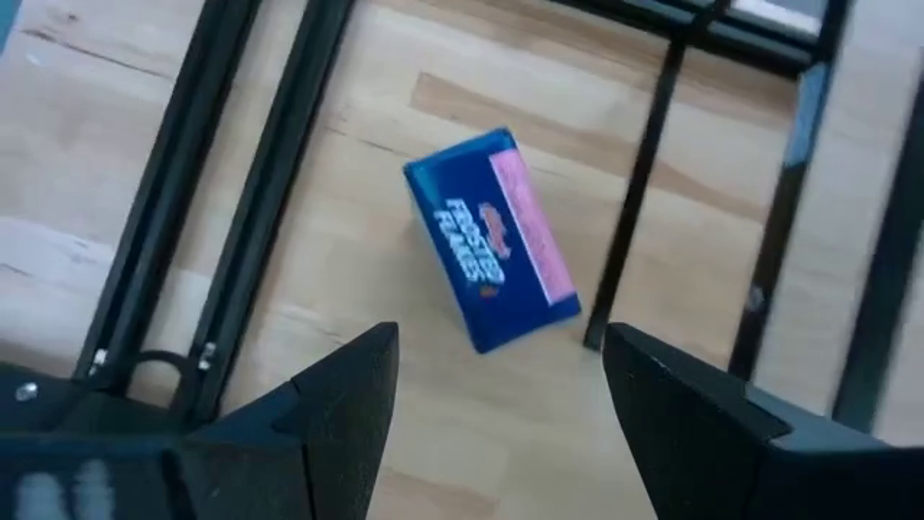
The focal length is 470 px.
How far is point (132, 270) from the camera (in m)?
0.254
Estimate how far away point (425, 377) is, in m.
0.279
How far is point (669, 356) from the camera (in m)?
0.085
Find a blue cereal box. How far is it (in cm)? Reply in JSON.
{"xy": [488, 231], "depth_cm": 15.8}
